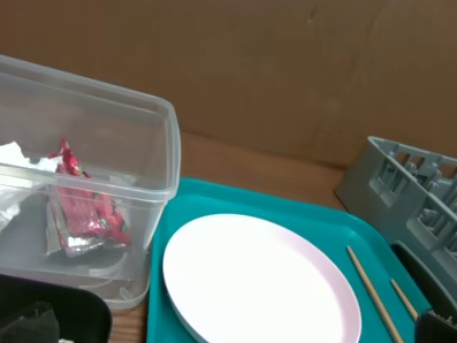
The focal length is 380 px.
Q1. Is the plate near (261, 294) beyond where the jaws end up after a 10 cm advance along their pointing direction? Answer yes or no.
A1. yes

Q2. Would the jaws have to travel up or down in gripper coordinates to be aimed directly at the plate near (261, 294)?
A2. down

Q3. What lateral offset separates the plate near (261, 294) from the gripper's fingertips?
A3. 2.2 cm right

